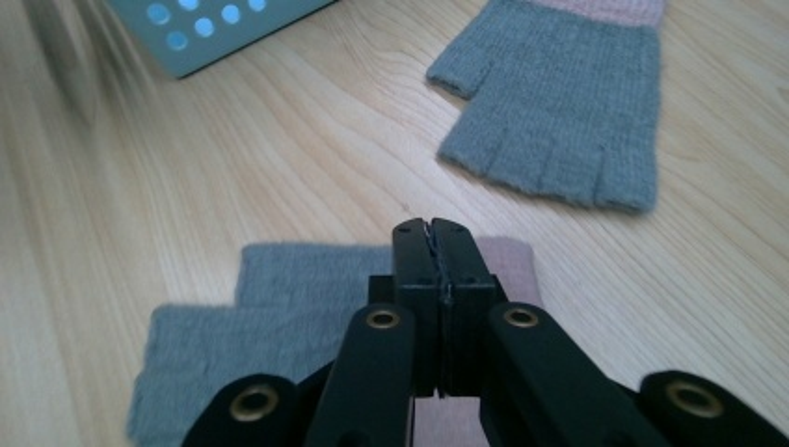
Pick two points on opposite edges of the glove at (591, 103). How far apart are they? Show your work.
Real size ≈ 8.5 cm
Edge pixels: (470, 99), (658, 106)
Apparent size = √((658 − 470)² + (106 − 99)²) = 188 px
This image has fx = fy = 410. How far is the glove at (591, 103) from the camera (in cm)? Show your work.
Depth = focal length × real size ÷ apparent size = 410 × 8.5 ÷ 188 = 18.5 cm
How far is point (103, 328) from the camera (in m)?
0.166
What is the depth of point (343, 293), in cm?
16.0
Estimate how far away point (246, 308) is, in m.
0.160
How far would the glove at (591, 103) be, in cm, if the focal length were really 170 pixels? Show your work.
Depth = focal length × real size ÷ apparent size = 170 × 8.5 ÷ 188 = 7.7 cm
